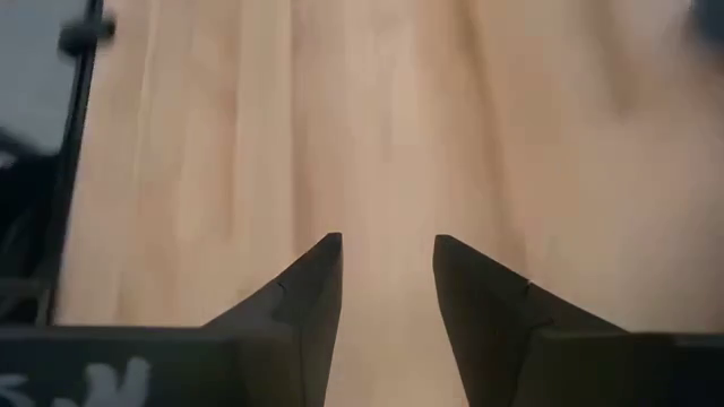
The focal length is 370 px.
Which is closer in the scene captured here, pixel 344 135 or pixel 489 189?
pixel 489 189

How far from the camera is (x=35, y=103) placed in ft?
1.105

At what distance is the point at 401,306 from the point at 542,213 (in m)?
0.100

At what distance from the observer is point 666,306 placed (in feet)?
0.621

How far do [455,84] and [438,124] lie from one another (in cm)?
3.2

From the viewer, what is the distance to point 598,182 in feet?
0.696

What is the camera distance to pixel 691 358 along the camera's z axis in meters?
0.035

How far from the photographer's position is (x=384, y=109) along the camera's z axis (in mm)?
256

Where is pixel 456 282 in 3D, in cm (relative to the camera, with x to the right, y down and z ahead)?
(2.3, 1.8, 8.7)

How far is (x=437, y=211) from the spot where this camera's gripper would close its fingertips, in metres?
0.127

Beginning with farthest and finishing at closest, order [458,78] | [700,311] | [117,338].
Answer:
[458,78] > [700,311] > [117,338]

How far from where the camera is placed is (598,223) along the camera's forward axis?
8.14 inches

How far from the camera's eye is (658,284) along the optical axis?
193 millimetres

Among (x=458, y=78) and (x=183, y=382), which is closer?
(x=183, y=382)

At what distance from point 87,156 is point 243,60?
157 millimetres

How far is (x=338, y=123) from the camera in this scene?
0.261 meters

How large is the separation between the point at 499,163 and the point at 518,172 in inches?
0.50

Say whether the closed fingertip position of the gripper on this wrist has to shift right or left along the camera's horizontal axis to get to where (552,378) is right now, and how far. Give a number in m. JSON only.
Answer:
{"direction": "right", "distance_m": 0.017}

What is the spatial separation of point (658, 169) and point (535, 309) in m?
0.204

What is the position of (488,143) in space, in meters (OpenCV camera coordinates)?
(0.082, -0.040, 0.233)

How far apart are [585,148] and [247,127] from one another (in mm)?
230

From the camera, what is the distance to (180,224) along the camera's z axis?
27.0 centimetres

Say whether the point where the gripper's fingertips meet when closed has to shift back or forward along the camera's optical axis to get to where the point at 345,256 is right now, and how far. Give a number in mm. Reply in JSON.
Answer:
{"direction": "forward", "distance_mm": 126}

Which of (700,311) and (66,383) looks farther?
(700,311)

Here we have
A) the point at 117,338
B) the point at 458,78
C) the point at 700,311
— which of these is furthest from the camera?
the point at 458,78

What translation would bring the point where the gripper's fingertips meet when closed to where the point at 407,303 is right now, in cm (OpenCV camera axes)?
(1.8, 4.0, 11.0)

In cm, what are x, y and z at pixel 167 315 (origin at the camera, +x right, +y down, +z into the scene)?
(-13.3, 7.7, 25.3)
